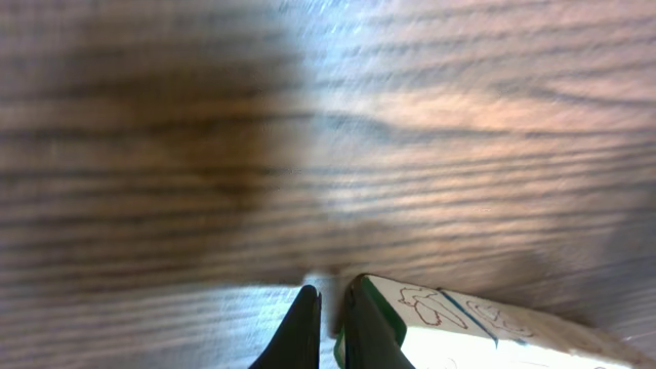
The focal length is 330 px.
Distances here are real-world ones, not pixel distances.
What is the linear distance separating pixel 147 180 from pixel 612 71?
147 mm

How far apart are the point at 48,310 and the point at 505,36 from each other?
14.9cm

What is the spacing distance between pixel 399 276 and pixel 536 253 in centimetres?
5.6

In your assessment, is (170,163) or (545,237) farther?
(545,237)

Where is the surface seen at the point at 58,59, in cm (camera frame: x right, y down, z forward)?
(-6.1, -2.8, 7.4)

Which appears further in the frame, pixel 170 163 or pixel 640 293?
pixel 640 293

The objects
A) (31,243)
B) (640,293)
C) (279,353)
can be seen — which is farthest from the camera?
(640,293)

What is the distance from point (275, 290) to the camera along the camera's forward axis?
0.103m

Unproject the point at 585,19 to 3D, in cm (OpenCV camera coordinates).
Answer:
(7.9, -5.1, 10.1)

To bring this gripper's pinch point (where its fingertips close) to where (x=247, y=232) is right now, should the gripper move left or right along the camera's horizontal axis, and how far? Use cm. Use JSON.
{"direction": "left", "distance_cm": 2.3}

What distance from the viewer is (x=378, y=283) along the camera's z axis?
10.5cm

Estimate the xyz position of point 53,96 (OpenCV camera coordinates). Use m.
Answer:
(-0.063, -0.020, 0.076)

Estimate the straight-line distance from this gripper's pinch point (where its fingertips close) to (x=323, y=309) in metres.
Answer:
0.016

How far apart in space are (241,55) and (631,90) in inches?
5.08

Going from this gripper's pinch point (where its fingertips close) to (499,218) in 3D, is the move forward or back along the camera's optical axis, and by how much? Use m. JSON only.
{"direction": "forward", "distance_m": 0.020}

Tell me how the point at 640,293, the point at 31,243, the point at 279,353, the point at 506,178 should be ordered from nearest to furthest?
the point at 279,353 → the point at 31,243 → the point at 506,178 → the point at 640,293

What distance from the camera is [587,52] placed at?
0.105 meters

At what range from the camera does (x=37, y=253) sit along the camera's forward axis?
0.277 ft

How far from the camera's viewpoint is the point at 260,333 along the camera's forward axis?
106 millimetres

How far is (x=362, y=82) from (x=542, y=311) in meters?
0.119

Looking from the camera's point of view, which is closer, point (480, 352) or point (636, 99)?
point (480, 352)

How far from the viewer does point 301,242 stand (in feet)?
0.330

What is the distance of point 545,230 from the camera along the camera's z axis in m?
0.122

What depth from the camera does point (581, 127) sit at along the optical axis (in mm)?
113

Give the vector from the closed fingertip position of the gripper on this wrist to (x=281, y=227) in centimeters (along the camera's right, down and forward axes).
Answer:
(-1.3, -2.2, 0.2)

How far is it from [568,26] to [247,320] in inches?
5.28

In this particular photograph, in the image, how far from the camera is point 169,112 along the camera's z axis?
8.2 centimetres
